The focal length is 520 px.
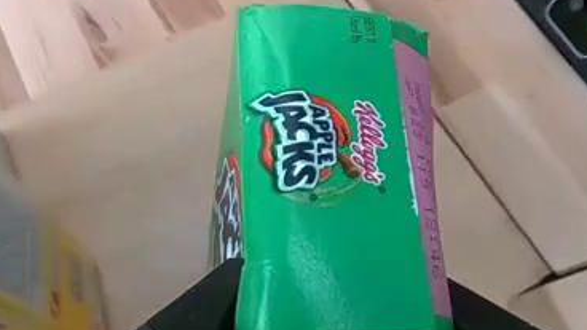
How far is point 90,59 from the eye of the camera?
31.9cm

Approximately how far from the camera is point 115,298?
21.6 centimetres

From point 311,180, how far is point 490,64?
0.952 feet

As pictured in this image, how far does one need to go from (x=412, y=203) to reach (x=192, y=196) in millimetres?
168

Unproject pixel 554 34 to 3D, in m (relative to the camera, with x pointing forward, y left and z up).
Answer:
(0.343, -0.169, 0.084)

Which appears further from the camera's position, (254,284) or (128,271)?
(128,271)

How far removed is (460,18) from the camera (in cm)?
35.4

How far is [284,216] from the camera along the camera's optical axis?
8.2 centimetres

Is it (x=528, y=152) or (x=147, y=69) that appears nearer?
(x=147, y=69)

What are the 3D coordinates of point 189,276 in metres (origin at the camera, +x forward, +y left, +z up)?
(0.223, 0.046, -0.049)

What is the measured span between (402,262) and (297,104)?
0.109 feet

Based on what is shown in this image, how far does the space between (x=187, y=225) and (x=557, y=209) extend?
0.690 ft

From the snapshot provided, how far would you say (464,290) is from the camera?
8.8 centimetres

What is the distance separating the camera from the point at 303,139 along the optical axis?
0.291 ft

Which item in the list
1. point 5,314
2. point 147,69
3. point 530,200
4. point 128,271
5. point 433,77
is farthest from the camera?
point 433,77

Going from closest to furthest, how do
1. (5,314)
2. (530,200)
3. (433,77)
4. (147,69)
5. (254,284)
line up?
(254,284), (5,314), (147,69), (530,200), (433,77)

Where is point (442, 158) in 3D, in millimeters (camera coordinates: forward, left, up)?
(257, -73, 3)

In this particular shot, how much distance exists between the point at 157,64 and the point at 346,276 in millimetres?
219

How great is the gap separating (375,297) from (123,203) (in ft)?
0.603

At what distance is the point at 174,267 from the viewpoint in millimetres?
224

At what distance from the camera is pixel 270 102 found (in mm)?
93

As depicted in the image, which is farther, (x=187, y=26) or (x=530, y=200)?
(x=187, y=26)

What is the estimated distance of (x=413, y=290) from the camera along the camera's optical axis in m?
0.077
